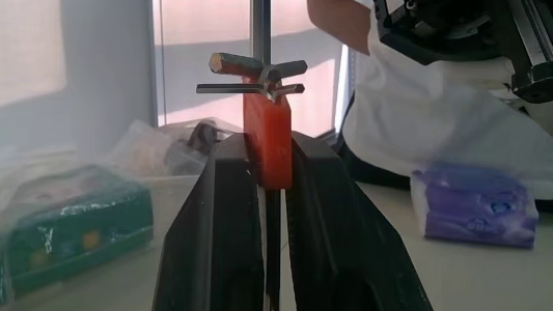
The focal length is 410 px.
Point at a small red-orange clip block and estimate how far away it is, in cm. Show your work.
Location: (267, 118)
Edge pixels: (267, 98), (269, 188)
Size in the image = √((269 − 267)² + (188 − 98)²) = 90 px
Real size ≈ 1.9 cm
Depth = focal length × real size / size in the image = 410 × 1.9 / 90 = 8.7 cm
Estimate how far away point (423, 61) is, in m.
0.17
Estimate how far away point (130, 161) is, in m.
0.64
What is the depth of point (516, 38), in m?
0.12
